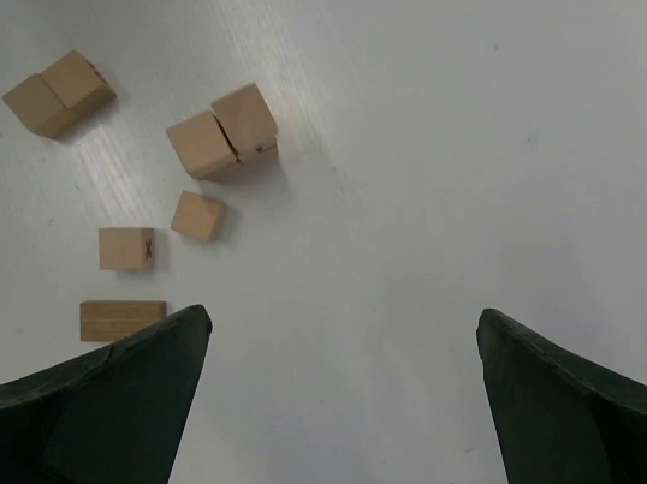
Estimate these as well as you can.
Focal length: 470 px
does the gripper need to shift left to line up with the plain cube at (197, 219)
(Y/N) Y.
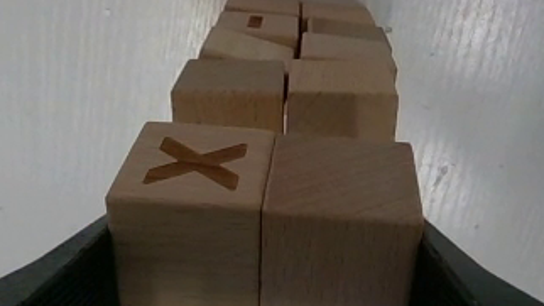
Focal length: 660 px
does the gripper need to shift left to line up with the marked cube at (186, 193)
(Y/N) Y.
